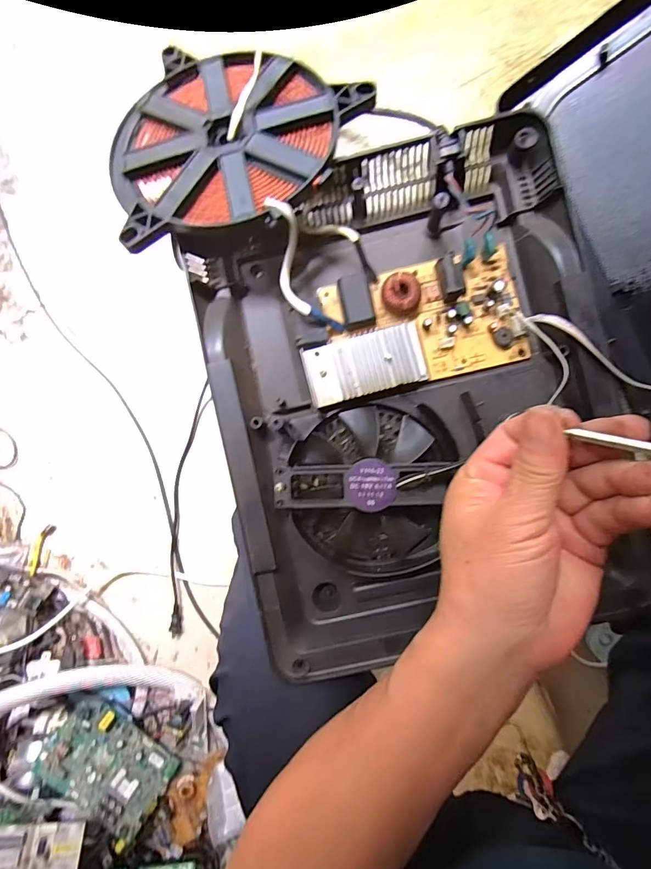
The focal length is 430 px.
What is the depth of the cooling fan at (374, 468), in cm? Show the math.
Edge pixels: (278, 463), (461, 463)
True span: about 13.7 cm
Span in the image = 461 - 278 = 183 px
Distance from the camera = focal length * true span / span in the image = 430 * 13.7 / 183 = 32.2 cm
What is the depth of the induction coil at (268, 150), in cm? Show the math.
Edge pixels: (108, 164), (375, 88)
True span: about 19.8 cm
Span in the image = sqrt((375 - 108)^2 + (164 - 88)^2) = 278 px
Distance from the camera = focal length * true span / span in the image = 430 * 19.8 / 278 = 30.6 cm
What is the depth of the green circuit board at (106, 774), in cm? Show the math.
Edge pixels: (55, 727), (153, 811)
True span: about 22.2 cm
Span in the image = sqrt((153 - 55)^2 + (811 - 727)^2) = 129 px
Distance from the camera = focal length * true span / span in the image = 430 * 22.2 / 129 = 74.0 cm
